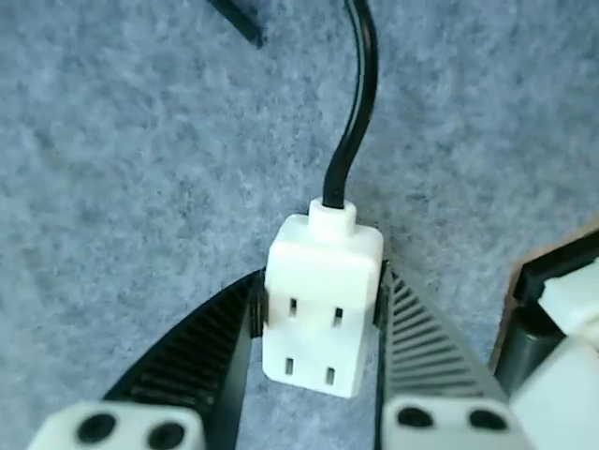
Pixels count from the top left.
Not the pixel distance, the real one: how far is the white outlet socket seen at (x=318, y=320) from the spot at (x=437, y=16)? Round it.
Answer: 9 centimeters
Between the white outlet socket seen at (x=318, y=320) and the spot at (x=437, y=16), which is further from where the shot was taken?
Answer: the white outlet socket seen at (x=318, y=320)
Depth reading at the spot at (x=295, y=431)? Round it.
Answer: 16 centimeters
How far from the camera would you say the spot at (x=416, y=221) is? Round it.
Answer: 13 centimeters
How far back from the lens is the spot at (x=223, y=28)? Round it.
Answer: 10 centimeters
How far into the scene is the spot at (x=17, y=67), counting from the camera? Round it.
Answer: 11 centimeters
